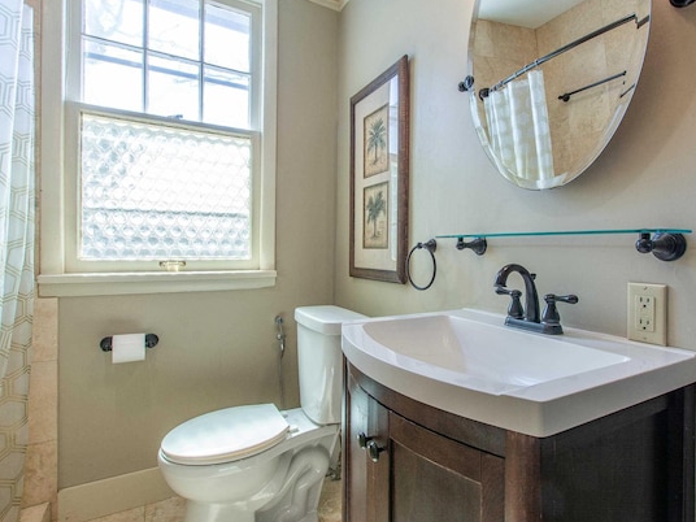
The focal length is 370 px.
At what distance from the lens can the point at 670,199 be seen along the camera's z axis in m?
0.68

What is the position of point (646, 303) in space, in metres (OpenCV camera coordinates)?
(0.60, 0.08, 0.71)

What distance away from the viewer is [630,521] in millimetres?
594

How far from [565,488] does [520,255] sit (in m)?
0.62

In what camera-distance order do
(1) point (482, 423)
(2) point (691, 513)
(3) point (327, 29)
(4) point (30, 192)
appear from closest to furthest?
(1) point (482, 423)
(2) point (691, 513)
(4) point (30, 192)
(3) point (327, 29)

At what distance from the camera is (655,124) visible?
0.70 m

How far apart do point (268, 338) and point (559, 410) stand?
1.60 metres

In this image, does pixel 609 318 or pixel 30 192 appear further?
pixel 30 192

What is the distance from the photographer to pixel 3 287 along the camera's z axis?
4.28ft

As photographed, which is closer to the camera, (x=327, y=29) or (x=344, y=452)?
(x=344, y=452)

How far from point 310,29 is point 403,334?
1.78 m

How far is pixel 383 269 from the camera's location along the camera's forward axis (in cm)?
158

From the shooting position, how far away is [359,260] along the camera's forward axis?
5.82 ft

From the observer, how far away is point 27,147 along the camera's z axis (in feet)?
4.64

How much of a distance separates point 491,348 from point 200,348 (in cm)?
137

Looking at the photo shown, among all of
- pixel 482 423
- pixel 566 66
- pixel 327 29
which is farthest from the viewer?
pixel 327 29

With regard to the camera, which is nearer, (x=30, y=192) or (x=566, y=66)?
(x=566, y=66)

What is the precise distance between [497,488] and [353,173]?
1.53 m

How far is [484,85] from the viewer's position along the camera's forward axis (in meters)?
1.08

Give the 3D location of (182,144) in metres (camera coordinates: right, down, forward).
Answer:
(-0.76, -0.54, 1.79)

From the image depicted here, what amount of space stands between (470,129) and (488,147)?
0.13 metres

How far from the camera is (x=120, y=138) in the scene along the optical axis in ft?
5.55

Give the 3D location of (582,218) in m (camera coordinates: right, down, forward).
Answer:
(0.55, -0.10, 0.84)
